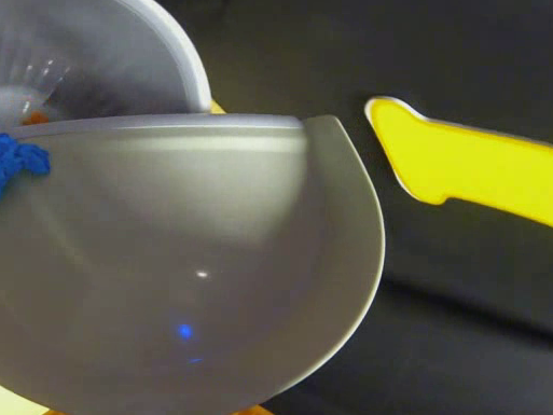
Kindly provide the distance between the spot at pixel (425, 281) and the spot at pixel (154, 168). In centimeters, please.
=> about 53.1 centimeters
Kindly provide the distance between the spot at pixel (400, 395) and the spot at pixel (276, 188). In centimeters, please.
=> about 59.9 centimeters
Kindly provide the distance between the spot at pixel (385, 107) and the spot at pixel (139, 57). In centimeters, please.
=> about 21.0 centimeters
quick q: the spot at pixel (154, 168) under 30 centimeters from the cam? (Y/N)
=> Y
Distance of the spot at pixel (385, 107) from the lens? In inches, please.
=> about 11.4 inches
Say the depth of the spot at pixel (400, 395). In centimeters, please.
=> about 54.4 centimeters
